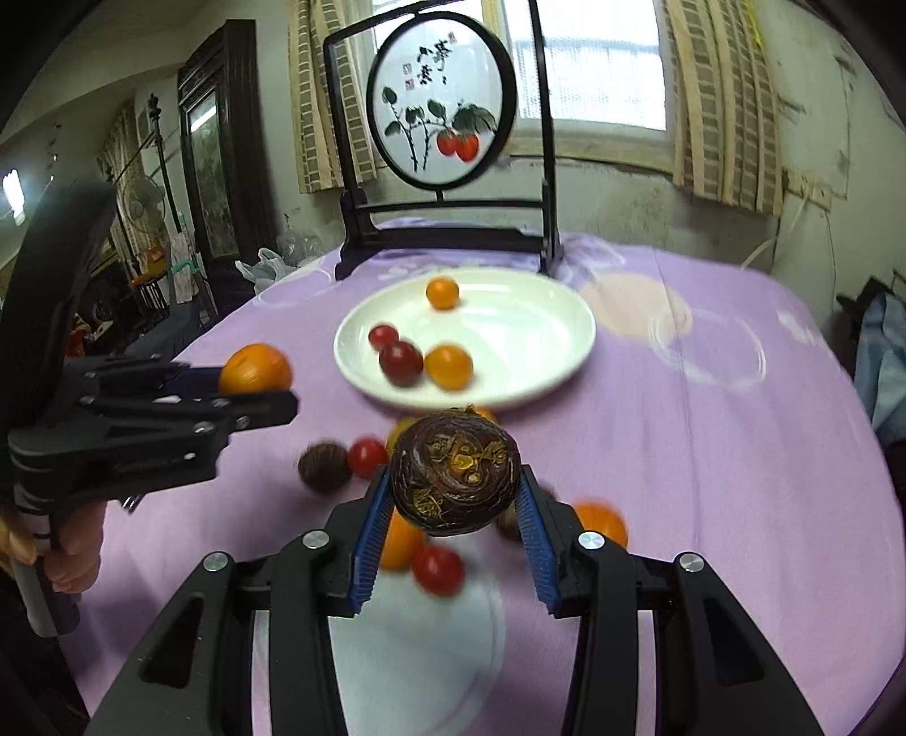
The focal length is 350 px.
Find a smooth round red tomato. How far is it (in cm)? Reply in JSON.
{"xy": [401, 361], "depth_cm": 28.3}
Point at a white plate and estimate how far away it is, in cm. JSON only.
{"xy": [526, 330], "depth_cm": 35.7}
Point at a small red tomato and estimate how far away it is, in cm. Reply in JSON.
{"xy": [439, 568], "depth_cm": 16.4}
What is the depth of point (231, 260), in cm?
137.7
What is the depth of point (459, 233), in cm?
50.9
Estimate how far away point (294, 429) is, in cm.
28.5
